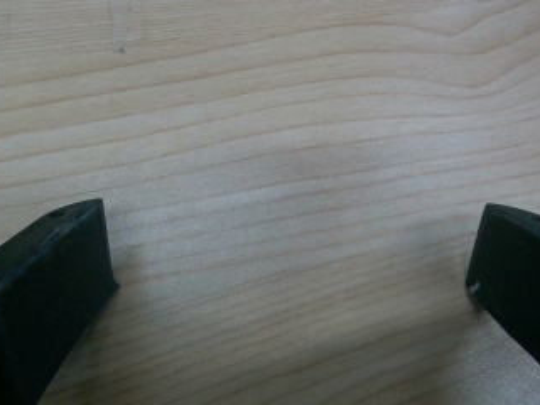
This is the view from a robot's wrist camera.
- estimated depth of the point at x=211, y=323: 9 centimetres.
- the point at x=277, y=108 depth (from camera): 12 centimetres.
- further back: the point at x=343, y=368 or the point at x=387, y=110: The point at x=387, y=110.
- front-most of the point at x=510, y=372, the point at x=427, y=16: The point at x=510, y=372.
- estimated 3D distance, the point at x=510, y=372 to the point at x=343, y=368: 4 centimetres.
